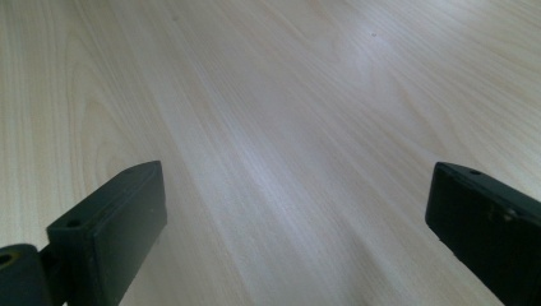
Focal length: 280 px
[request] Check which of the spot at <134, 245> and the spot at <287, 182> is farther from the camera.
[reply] The spot at <287, 182>
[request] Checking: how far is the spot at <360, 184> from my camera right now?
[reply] 0.148 meters
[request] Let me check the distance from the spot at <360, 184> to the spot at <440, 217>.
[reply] 0.061 meters
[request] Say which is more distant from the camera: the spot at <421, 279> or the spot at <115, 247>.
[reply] The spot at <421, 279>
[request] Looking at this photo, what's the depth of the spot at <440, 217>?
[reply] 0.087 meters
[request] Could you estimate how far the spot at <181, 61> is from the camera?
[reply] 0.195 meters
